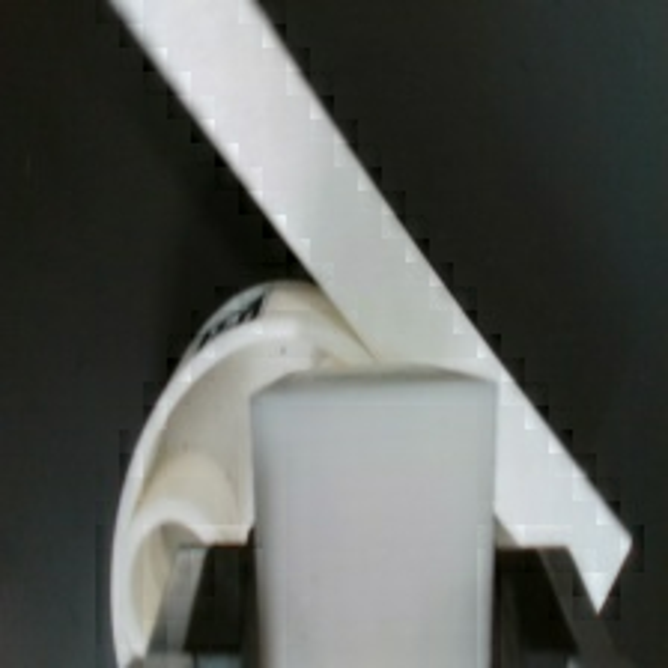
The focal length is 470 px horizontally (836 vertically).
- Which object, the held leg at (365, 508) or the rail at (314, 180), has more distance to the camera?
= rail
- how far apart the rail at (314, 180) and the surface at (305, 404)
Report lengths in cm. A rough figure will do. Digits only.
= 6
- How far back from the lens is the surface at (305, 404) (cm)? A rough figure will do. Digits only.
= 7
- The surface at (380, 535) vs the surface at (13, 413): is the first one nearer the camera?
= Yes.
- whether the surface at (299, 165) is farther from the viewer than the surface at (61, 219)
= No.
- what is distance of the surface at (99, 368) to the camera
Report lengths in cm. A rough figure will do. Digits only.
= 16
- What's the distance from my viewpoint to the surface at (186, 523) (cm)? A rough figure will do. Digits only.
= 14
